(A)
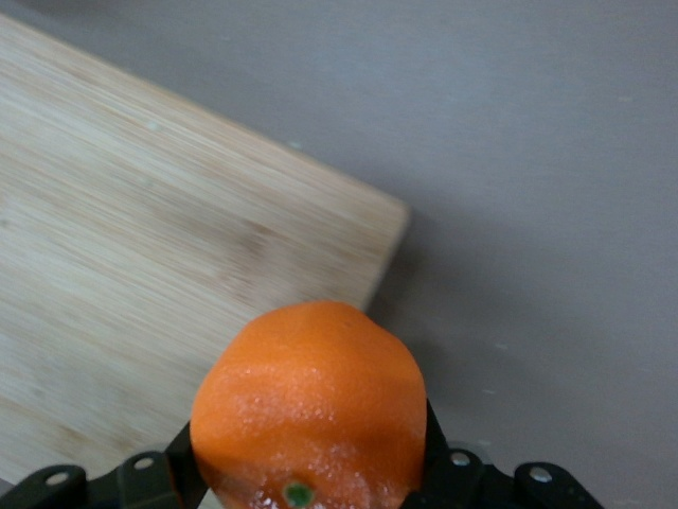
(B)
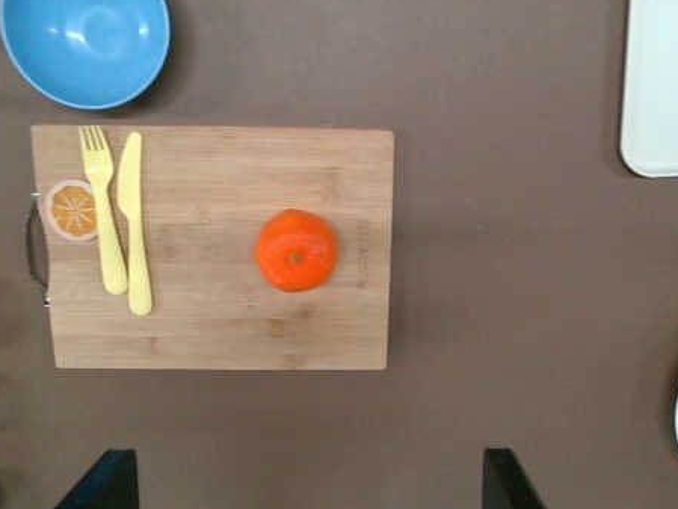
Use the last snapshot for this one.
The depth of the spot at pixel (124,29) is 51 cm.
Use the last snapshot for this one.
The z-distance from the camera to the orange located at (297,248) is 50 cm.
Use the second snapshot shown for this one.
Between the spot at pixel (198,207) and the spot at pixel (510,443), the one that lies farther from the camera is the spot at pixel (510,443).
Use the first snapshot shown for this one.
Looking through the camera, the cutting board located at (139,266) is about 19 cm away.
